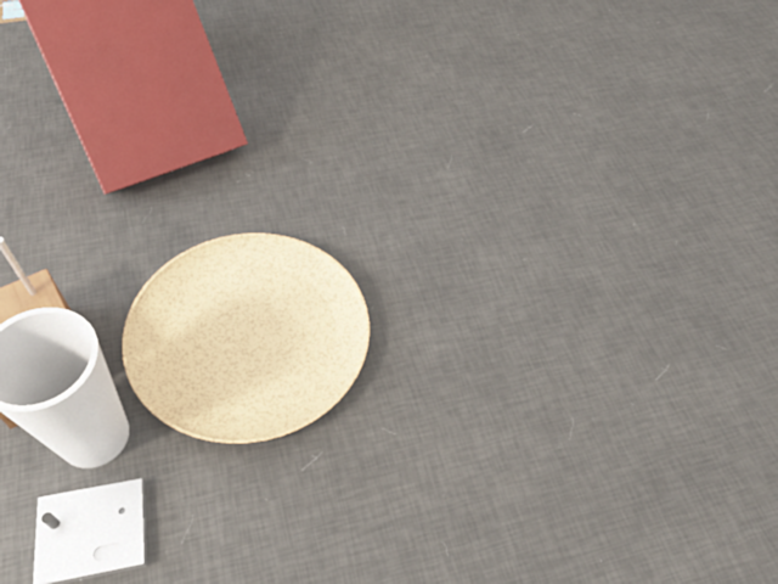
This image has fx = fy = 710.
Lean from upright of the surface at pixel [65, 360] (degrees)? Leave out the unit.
5
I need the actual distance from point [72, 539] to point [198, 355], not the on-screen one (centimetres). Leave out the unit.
14.9
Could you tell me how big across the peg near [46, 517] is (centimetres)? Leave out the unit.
0.8
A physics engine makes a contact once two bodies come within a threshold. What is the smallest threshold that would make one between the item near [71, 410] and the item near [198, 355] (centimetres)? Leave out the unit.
1.3
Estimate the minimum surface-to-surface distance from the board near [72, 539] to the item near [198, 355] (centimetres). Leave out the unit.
3.9
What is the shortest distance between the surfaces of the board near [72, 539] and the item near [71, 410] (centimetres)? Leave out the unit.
1.7
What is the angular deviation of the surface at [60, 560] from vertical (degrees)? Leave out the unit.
90
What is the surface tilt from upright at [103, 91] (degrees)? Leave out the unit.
45
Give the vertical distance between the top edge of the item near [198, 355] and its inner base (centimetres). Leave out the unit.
1.1
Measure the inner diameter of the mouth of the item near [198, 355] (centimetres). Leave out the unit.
18.0
